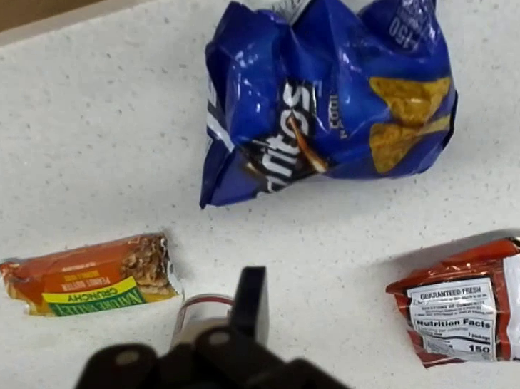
Depth of the orange granola bar @ column 83, row 277 from the viewer?
=> About 0.332 meters.
Let me know the depth of the red chip bag @ column 454, row 316.
=> About 0.328 meters.
Distance, the red chip bag @ column 454, row 316 to the orange granola bar @ column 83, row 277?
=> About 0.235 meters.
Let's figure out how wide the orange granola bar @ column 83, row 277 is.
=> About 0.044 meters.
Compute the real length of the orange granola bar @ column 83, row 277.
=> About 0.114 meters.
